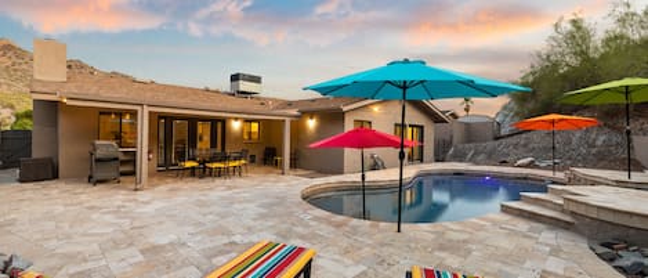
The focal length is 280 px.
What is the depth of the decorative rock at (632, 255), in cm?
360.8
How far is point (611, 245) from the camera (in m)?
3.959
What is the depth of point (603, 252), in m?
3.702
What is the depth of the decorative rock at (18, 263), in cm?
275.0
